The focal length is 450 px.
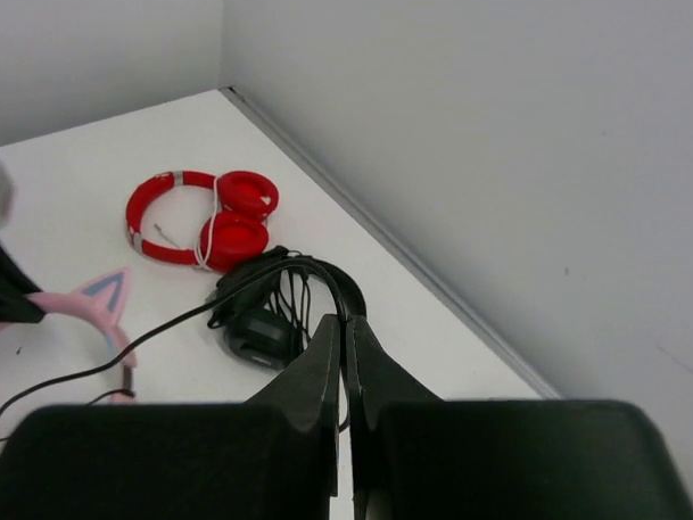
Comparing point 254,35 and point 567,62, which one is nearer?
point 567,62

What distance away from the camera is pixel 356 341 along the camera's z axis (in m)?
0.116

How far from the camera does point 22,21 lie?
0.659 metres

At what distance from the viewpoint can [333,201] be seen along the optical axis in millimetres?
736

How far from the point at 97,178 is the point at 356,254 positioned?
0.393 metres

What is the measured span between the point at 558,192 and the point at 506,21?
0.206m

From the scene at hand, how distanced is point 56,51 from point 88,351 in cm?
51.5

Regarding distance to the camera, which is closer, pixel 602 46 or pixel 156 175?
pixel 602 46

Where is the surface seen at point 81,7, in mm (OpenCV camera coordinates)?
(-414, -394, 697)

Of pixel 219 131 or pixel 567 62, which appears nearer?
pixel 567 62

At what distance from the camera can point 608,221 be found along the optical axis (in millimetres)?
507

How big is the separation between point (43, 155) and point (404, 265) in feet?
1.825

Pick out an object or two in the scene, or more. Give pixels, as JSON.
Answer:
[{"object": "cable", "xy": [150, 333]}]

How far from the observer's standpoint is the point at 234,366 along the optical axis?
53.0 cm

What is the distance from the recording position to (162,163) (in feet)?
2.282

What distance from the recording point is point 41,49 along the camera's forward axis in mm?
698

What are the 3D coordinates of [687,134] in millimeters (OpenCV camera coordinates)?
(328, -120, 422)

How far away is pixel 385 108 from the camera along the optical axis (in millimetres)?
671
